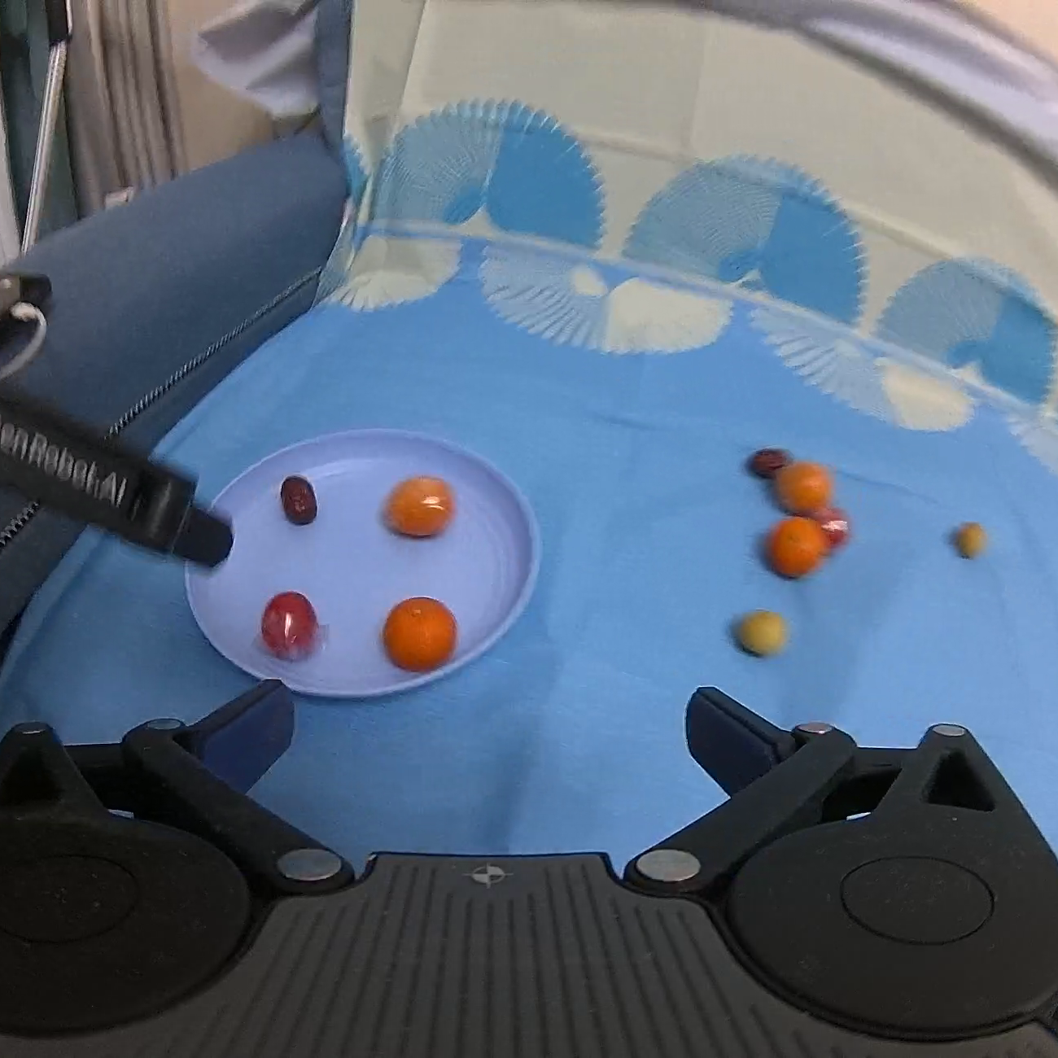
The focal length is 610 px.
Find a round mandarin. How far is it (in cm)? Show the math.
Location: (421, 504)
Endpoints: (386, 506), (454, 506)
Span in pixels = 454 - 386 = 68 px
Real span ≈ 4.0 cm
Depth = focal length · real span / span in pixels = 610 · 4.0 / 68 = 35.9 cm
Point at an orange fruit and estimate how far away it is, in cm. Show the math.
Location: (421, 626)
Endpoints: (382, 634), (456, 634)
Span in pixels = 456 - 382 = 74 px
Real span ≈ 3.6 cm
Depth = focal length · real span / span in pixels = 610 · 3.6 / 74 = 29.7 cm
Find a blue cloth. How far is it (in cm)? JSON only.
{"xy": [557, 744], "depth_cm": 27.2}
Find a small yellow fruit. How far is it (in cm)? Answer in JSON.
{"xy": [760, 633], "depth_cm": 30.4}
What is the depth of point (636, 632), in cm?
31.9
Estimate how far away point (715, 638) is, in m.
0.317
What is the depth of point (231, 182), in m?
0.486
